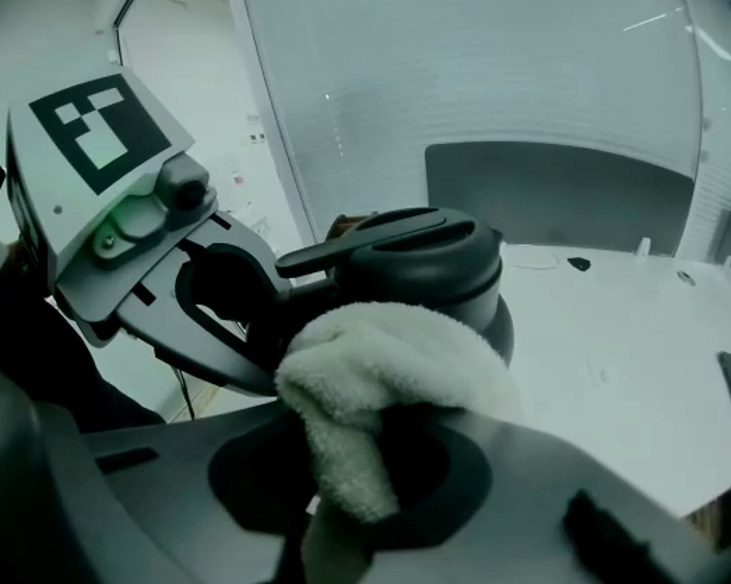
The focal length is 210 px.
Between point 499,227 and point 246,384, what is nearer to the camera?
point 246,384

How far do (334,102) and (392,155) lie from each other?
0.683 feet

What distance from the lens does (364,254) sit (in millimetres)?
95

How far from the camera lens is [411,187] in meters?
0.53

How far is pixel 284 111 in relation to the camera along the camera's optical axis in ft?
1.51

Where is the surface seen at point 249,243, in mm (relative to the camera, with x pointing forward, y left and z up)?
(132, 80, 33)

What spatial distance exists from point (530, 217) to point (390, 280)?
55.4cm

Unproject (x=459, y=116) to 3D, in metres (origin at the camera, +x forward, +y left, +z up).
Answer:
(0.386, -0.224, 0.405)

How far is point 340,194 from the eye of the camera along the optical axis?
586 millimetres

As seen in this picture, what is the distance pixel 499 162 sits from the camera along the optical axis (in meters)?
0.38

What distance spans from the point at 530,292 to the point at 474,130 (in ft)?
1.26

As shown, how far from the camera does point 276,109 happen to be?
46.0cm

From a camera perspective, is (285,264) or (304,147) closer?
(285,264)

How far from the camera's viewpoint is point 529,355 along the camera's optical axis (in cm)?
25.2

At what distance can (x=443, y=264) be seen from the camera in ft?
0.27

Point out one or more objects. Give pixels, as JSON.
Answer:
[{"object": "pale cloth", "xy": [376, 363]}]

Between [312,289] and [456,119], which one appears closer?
[312,289]

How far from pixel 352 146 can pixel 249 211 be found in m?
1.47
